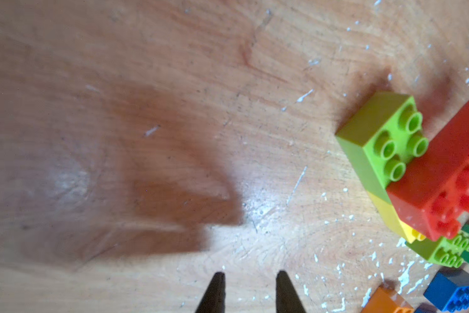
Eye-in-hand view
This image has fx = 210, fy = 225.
The lime brick @ (441, 252) and the blue two-by-four plastic brick @ (454, 289) differ in distance from the gripper's fingertips, and the closer object is the lime brick.
Against the blue two-by-four plastic brick @ (454, 289), in depth from the camera, the lime-green studded plastic brick @ (382, 140) is closer.
Increasing the gripper's distance from the lime-green studded plastic brick @ (382, 140) requires a lateral move to the left.
the on-screen vertical direction for getting the lime brick @ (441, 252) to the lime-green studded plastic brick @ (382, 140) is up
